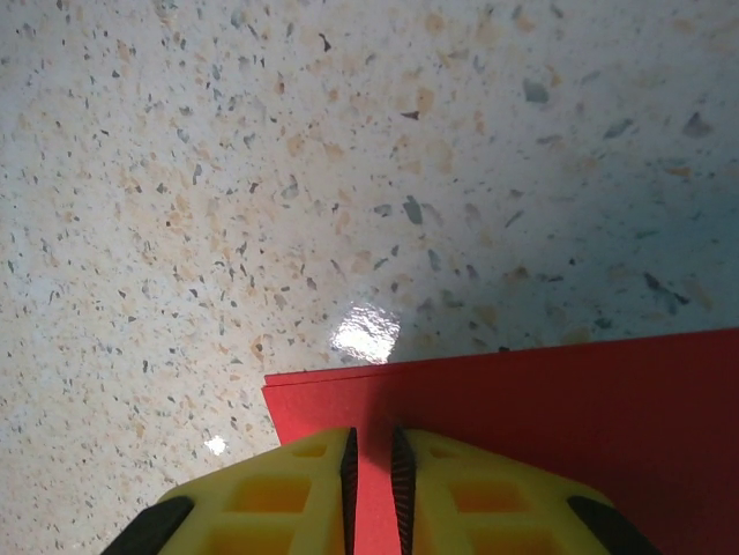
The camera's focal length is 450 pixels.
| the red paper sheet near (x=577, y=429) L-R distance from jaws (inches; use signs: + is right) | +1.3 |
